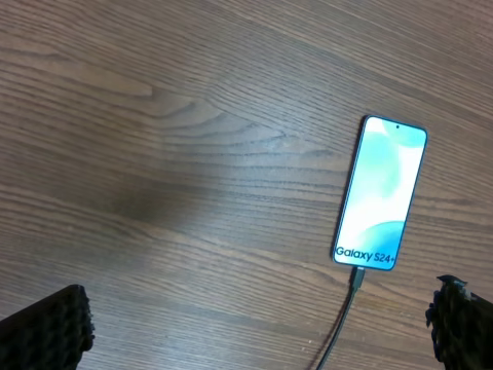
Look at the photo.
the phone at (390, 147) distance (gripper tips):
29.4 cm
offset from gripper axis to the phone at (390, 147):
right: 14.3 cm / down: 4.3 cm
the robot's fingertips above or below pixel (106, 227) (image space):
below
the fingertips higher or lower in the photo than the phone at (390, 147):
lower
